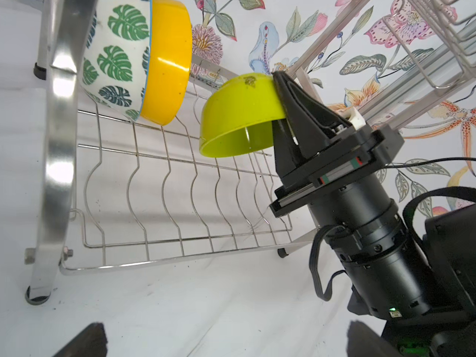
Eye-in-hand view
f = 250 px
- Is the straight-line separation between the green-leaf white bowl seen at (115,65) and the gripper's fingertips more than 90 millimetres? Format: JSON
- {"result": true}
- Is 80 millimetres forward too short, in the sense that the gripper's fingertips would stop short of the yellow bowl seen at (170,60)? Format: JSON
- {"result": true}
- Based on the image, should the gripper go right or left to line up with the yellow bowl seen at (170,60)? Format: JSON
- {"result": "left"}
